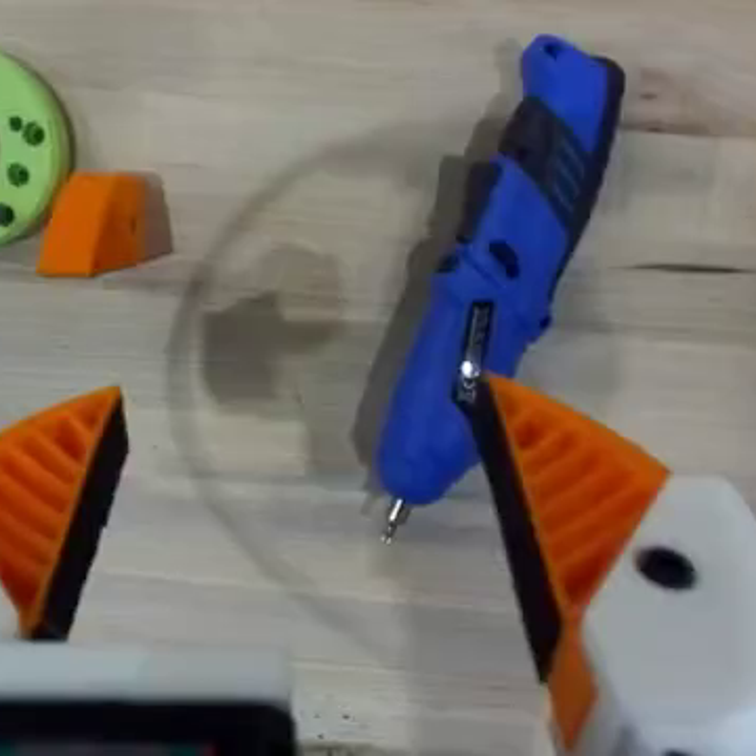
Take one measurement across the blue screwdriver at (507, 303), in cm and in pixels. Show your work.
Physical size ≈ 5.3 cm
Edge pixels: (433, 275), (549, 319)
Size in the image = √((549 - 433)² + (319 - 275)²) = 124 px
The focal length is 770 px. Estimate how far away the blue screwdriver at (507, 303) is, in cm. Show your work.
Depth = focal length × physical size / size in the image = 770 × 5.3 / 124 = 32.9 cm
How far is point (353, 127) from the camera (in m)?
0.35
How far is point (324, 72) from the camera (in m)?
0.35
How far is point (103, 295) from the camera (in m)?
0.37
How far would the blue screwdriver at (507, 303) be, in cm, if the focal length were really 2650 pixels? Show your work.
Depth = focal length × physical size / size in the image = 2650 × 5.3 / 124 = 113.3 cm
